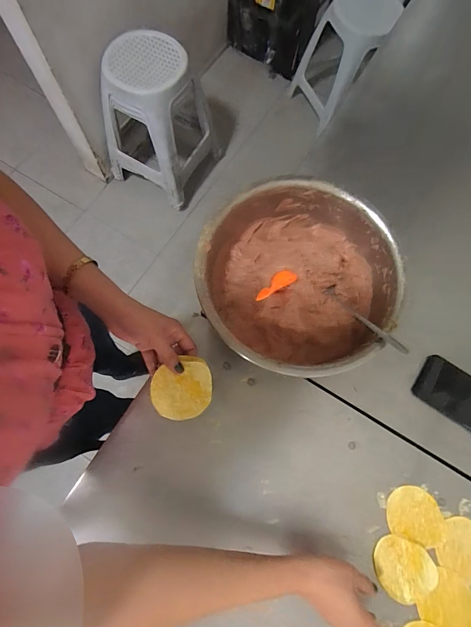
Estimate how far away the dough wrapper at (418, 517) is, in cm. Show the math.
Opposite edges: (415, 486), (415, 543)
True span: about 8.3 cm
Span in pixels = 543 - 486 = 57 px
Focal length: about 340 px
Depth = focal length * true span / span in pixels = 340 * 8.3 / 57 = 49.5 cm
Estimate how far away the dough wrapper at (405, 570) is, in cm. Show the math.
Opposite edges: (405, 539), (405, 606)
True span: about 9.3 cm
Span in pixels = 606 - 539 = 67 px
Depth = focal length * true span / span in pixels = 340 * 9.3 / 67 = 47.2 cm
